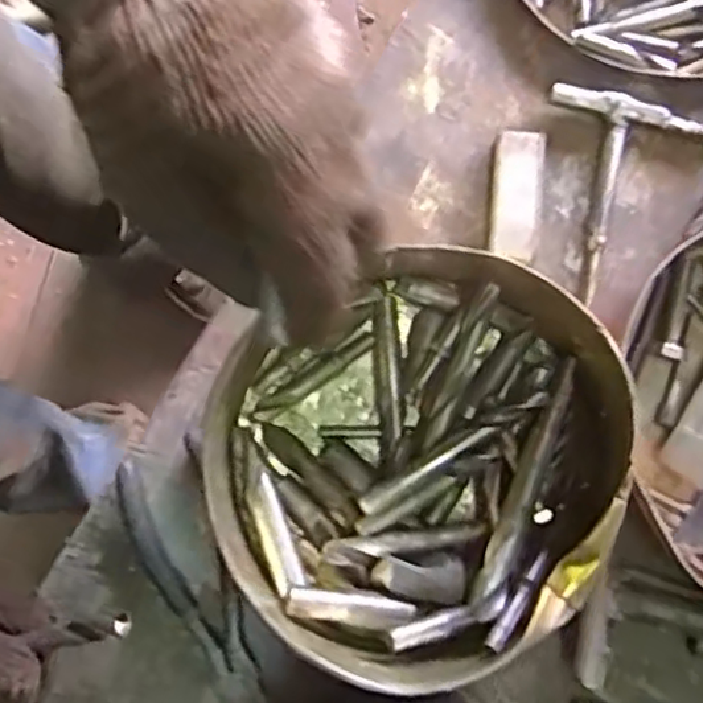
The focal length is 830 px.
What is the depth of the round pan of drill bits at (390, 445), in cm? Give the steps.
Edge pixels: (415, 245), (415, 698)
True size ≈ 22.1 cm
Apparent size = 698 - 245 = 453 px
Depth = focal length × true size / apparent size = 830 × 22.1 / 453 = 40.5 cm
